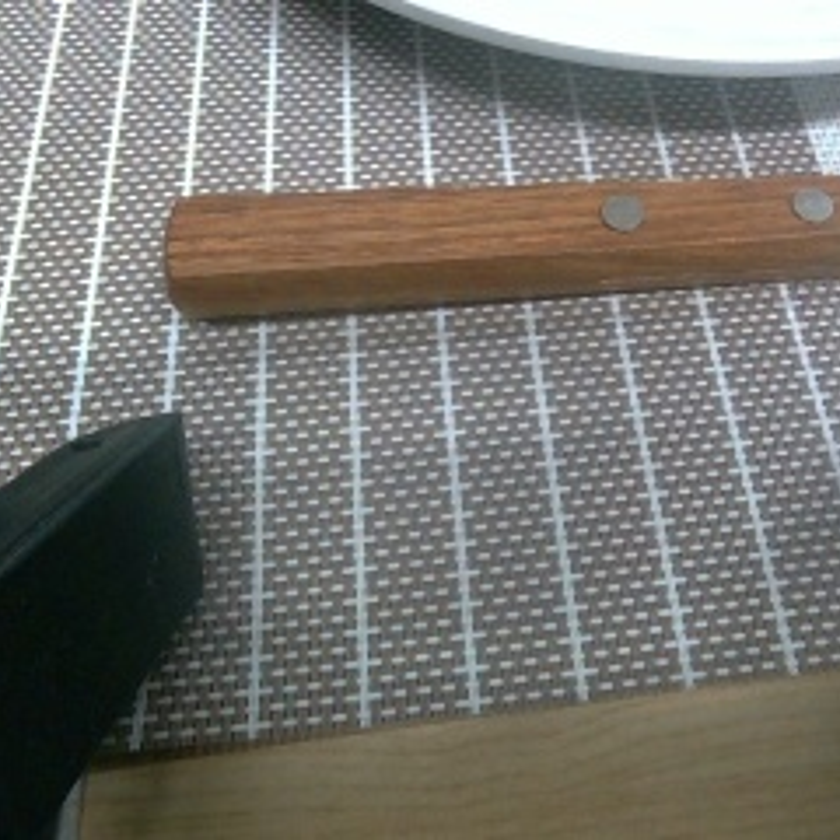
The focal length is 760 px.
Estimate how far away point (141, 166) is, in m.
0.123
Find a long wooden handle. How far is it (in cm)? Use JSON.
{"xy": [369, 250], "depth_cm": 10.2}
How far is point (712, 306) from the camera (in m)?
0.112
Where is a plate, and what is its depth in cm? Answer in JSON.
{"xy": [652, 36], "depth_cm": 11.4}
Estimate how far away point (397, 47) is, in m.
0.134
